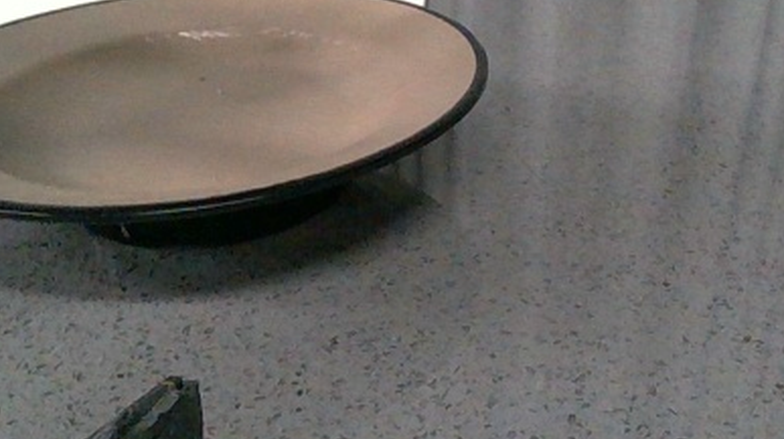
Give the lateral move that would center the gripper on the plate @ (159, 106). Measure in centimetres.
13 cm to the left to line up with the plate @ (159, 106).
Ignoring left-right and up-down, how far ahead of the fingers along the approach axis is the plate @ (159, 106) in centimetres?
25 cm in the pointing direction.
